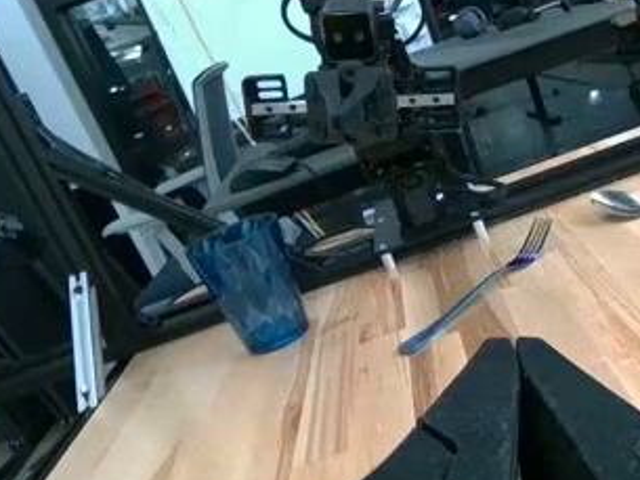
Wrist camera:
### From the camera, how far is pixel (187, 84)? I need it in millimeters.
Around 3702 mm

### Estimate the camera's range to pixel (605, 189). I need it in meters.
Around 0.717 m

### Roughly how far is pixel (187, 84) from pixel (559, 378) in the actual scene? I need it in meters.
Around 3.772 m

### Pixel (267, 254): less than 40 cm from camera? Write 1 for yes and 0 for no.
0

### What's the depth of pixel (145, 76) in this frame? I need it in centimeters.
Around 388.7 cm

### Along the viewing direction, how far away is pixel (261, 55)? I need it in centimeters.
Around 364.2 cm

